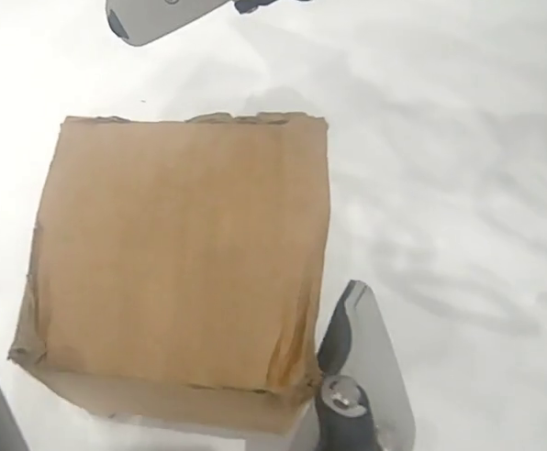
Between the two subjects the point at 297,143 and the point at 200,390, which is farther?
the point at 297,143

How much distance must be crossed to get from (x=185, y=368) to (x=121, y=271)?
1.15 inches

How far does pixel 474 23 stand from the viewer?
300 millimetres

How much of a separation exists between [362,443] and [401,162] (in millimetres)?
177

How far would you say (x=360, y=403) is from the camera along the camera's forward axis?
3.72 inches

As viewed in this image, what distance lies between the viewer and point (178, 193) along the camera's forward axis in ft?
0.38

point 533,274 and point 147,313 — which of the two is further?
point 533,274

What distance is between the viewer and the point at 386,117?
25.7 cm

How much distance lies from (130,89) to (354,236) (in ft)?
0.51

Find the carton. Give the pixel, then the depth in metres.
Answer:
[179, 271], 0.107 metres

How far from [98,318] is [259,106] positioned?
0.598 feet

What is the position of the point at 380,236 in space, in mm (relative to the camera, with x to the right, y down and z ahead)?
(47, 6, 218)

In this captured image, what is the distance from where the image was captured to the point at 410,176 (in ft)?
0.78

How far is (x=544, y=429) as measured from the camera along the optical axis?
0.18 meters

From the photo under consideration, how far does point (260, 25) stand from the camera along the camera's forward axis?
29.4cm

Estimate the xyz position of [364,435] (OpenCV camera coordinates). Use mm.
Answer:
(18, 40, 87)

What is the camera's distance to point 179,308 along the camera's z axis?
4.09 inches

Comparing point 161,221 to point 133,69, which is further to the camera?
point 133,69
